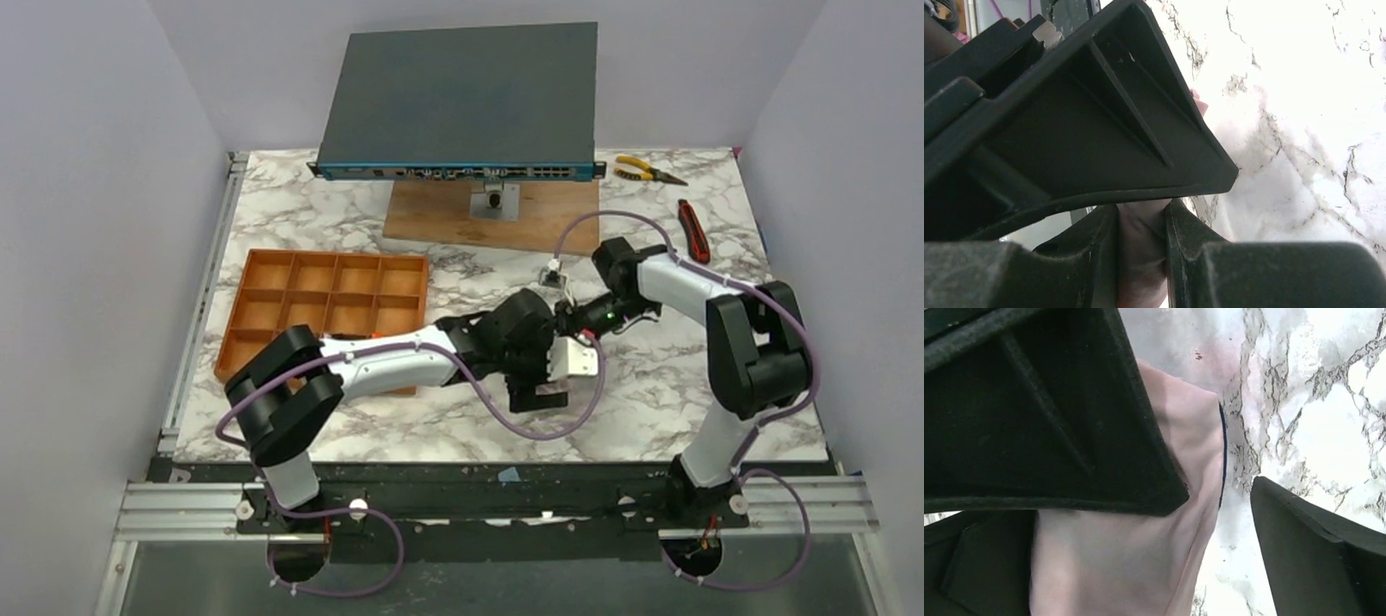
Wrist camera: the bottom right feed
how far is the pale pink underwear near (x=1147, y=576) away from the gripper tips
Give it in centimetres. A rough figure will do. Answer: 4
